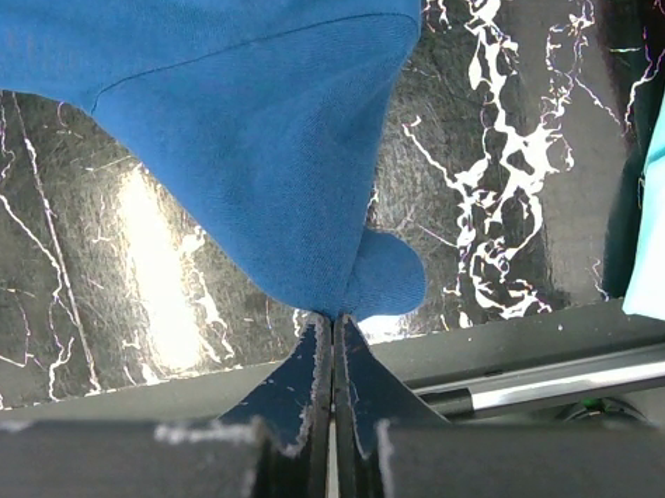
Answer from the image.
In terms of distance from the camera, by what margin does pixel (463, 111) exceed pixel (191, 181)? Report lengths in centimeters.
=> 4.9
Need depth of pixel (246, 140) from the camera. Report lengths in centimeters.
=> 25.1
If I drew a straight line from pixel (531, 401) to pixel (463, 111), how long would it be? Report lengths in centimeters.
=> 17.6
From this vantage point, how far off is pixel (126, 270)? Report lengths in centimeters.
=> 31.6
